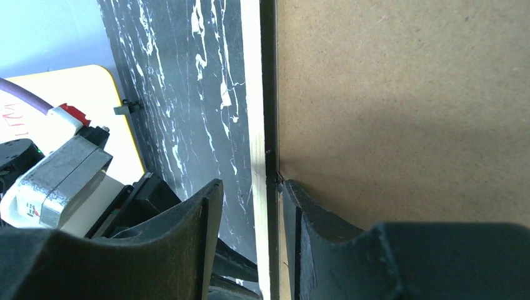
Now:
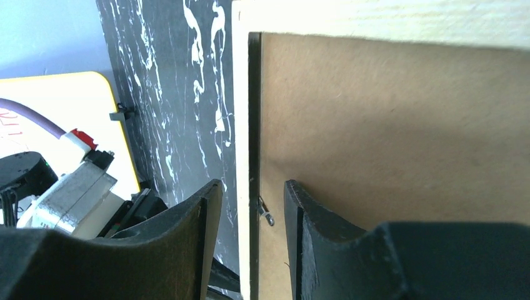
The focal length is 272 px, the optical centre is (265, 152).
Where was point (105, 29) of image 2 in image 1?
[106, 23]
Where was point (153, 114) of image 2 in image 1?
[157, 103]
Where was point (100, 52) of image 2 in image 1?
[102, 48]
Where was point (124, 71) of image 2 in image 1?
[127, 64]
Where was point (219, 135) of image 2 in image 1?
[226, 111]
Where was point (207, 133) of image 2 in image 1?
[212, 112]
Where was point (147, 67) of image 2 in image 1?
[148, 52]
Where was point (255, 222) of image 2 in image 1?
[270, 202]
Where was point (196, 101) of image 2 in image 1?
[199, 78]
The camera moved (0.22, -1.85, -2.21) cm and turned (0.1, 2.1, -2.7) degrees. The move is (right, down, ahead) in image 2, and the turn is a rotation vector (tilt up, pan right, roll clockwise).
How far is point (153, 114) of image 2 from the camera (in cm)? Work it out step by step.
Same point in image 1: (157, 103)
Lens distortion: small
Without the rotation = (157, 103) rotated by (-0.1, -2.1, 2.7) degrees = (148, 97)
Parallax in y = 97 − 114 = -17 px
Pixels from centre = 97 − 152 = -55 px
Depth = (focal length × move down − pixels from centre × move ahead) ÷ parallax = (272 × (-1.85) − (-55) × (-2.21)) ÷ (-17) = (-503.2 − 121.55) ÷ (-17) = -624.75 ÷ (-17) = 36.8 cm
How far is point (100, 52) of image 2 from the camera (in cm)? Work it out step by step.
Same point in image 1: (102, 48)
Lens distortion: small
Without the rotation = (102, 48) rotated by (-0.1, -2.1, 2.7) degrees = (94, 38)
Parallax in y = 38 − 52 = -14 px
Pixels from centre = 38 − 152 = -114 px
Depth = (focal length × move down − pixels from centre × move ahead) ÷ parallax = (272 × (-1.85) − (-114) × (-2.21)) ÷ (-14) = (-503.2 − 251.94) ÷ (-14) = -755.14 ÷ (-14) = 53.9 cm
